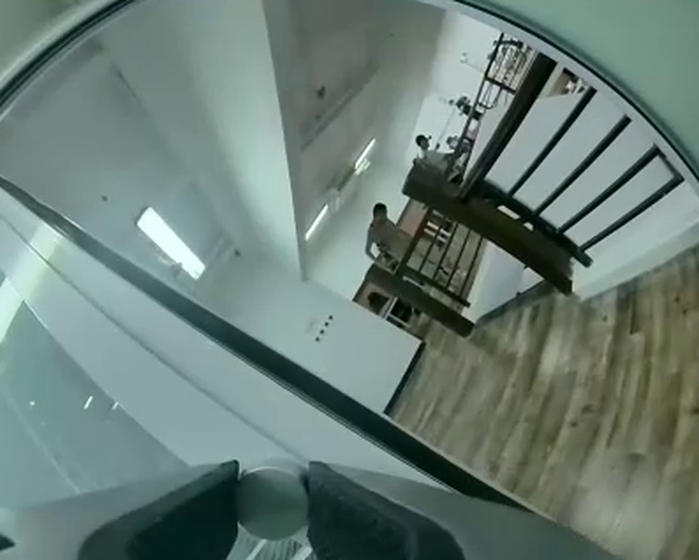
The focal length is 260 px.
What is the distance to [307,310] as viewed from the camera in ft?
11.685

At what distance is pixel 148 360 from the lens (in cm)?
11.7

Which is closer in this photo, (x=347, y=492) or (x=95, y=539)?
(x=95, y=539)

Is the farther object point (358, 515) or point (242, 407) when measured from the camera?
point (242, 407)

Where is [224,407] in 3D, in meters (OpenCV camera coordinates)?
(-0.063, 0.066, 0.116)

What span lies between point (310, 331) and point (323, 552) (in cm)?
349.3

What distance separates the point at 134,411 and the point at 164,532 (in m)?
0.103

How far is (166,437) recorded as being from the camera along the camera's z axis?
106mm

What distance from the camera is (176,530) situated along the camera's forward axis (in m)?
0.042

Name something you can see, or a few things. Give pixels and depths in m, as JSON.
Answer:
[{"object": "round grey knob", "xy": [272, 501], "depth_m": 0.079}]

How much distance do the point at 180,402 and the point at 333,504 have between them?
9.7 centimetres

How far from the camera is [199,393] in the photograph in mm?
116

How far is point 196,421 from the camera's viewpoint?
0.364 ft

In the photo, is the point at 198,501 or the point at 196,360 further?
the point at 196,360

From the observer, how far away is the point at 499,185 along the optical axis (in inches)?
58.88

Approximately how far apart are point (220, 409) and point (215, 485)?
0.177 feet

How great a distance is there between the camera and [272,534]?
0.243 feet

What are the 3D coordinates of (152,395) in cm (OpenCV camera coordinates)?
(-10.8, 6.2, 11.1)
